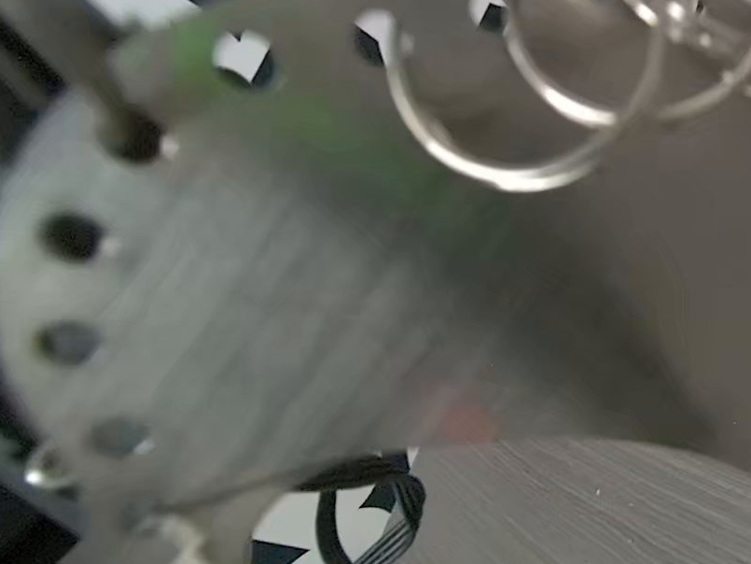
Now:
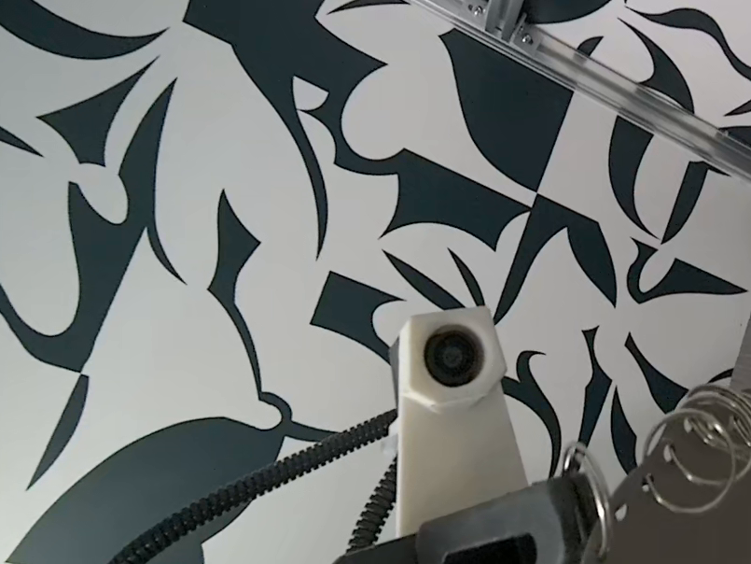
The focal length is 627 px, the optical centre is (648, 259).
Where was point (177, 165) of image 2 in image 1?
out of view
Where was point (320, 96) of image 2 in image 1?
out of view
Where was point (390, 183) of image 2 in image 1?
out of view
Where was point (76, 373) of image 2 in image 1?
out of view
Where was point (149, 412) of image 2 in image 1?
out of view
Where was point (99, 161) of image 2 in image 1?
out of view
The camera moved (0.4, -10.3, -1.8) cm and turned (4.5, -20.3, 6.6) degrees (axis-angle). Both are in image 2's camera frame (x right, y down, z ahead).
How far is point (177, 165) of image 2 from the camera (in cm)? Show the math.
In image 1: out of view, so can't triangulate
Estimated depth ≈ 63.4 cm
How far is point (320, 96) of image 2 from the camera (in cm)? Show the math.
In image 1: out of view, so can't triangulate
Estimated depth ≈ 68.3 cm
